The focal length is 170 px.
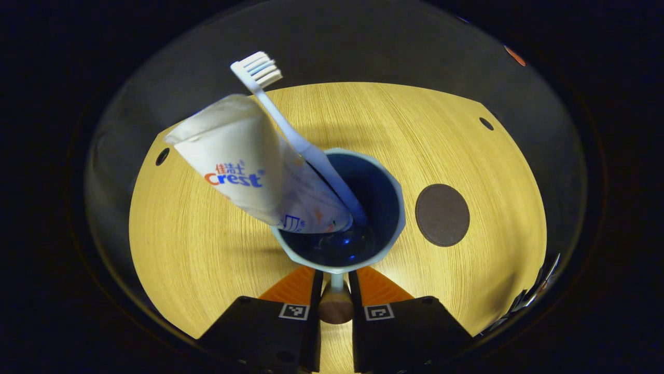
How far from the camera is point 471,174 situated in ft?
0.864

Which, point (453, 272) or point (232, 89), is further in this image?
point (232, 89)

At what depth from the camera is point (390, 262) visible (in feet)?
0.646

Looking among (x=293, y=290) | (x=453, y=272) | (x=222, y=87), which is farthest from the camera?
(x=222, y=87)

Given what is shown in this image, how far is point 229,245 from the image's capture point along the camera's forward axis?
0.205 meters

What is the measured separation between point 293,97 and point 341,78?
0.126 metres

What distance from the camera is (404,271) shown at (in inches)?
7.48

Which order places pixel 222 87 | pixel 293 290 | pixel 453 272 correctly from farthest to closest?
pixel 222 87, pixel 453 272, pixel 293 290

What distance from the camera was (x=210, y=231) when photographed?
0.699ft

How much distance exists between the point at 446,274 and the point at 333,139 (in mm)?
326

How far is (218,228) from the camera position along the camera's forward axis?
0.215 meters

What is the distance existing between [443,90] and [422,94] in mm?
81

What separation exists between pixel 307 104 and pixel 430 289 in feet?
1.493

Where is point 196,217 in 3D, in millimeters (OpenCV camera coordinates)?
(-244, 57, 220)

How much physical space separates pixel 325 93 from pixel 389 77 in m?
0.170

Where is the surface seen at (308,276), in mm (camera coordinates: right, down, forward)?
(-16, 69, 102)

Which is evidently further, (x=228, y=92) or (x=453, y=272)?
(x=228, y=92)

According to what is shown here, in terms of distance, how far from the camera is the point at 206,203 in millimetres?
231

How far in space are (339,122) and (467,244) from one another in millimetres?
349

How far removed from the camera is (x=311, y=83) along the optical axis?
0.323 metres

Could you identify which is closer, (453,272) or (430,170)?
(453,272)

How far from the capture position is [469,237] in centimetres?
20.3

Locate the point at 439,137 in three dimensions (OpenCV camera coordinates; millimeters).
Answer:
(242, -136, 302)
